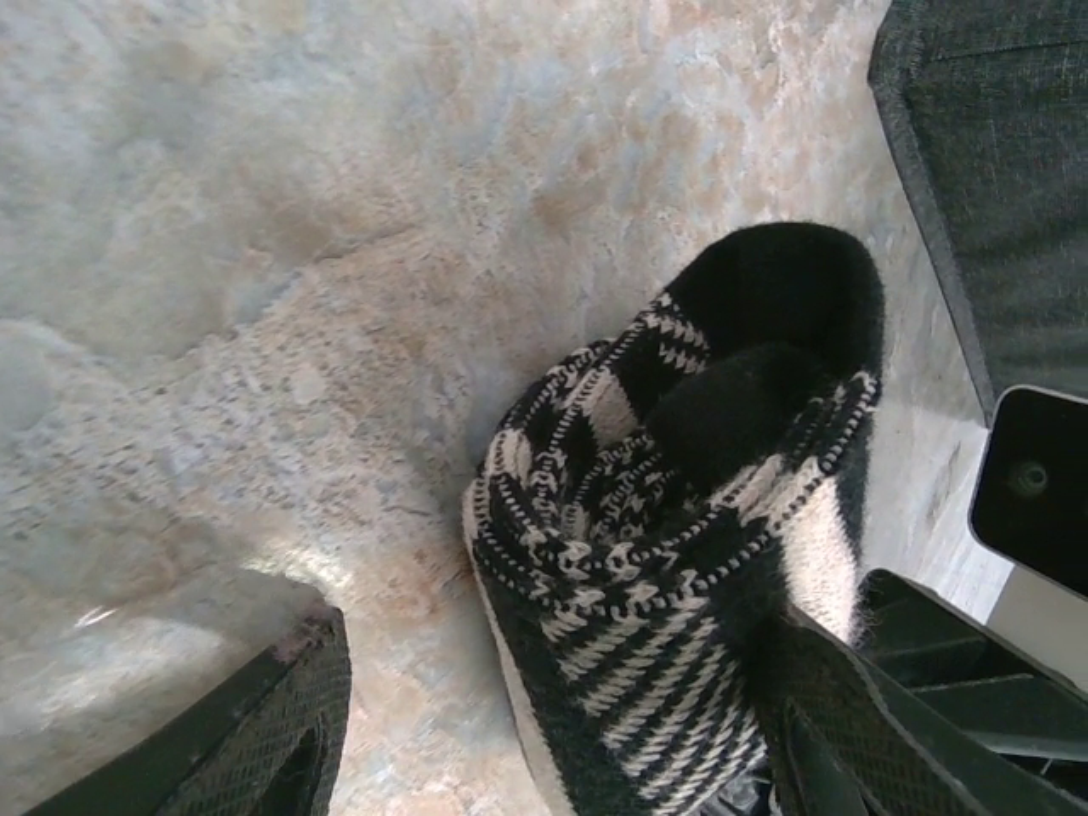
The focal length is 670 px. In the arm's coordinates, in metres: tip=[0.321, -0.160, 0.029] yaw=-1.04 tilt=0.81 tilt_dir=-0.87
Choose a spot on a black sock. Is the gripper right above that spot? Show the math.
Black sock: at (680, 544)
Where the gripper would land: (551, 640)
Offset right in the image: about 0.005 m
Offset up in the image: about 0.021 m
Image right, in the arm's axes = (cos(yaw), sin(yaw)) = (cos(-1.04), sin(-1.04)) = (0.506, -0.862)
Image up, in the arm's axes = (-sin(yaw), cos(yaw)) = (0.862, 0.506)
Move = offset right * image right + offset up * image up = 0.005 * (0.506, -0.862) + 0.021 * (0.862, 0.506) = (0.021, 0.006) m
Goal = tip + move = (0.321, -0.160) + (0.021, 0.006) = (0.342, -0.154) m
Length of the move = sqrt(0.021^2 + 0.006^2) = 0.022 m
Lined up (within 0.02 m)? 0.022 >= 0.02, so no
